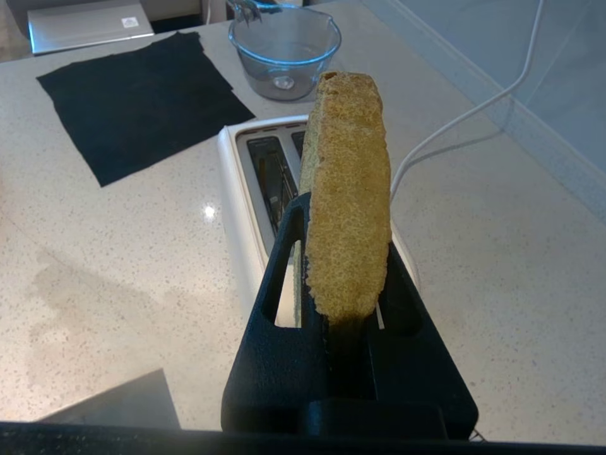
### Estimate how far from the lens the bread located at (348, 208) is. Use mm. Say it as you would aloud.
Eighty-eight millimetres.

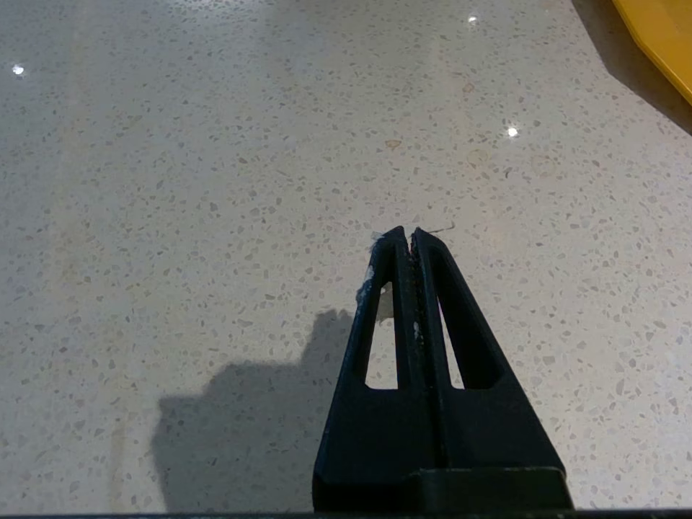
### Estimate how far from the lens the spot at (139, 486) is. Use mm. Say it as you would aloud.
Two hundred five millimetres.

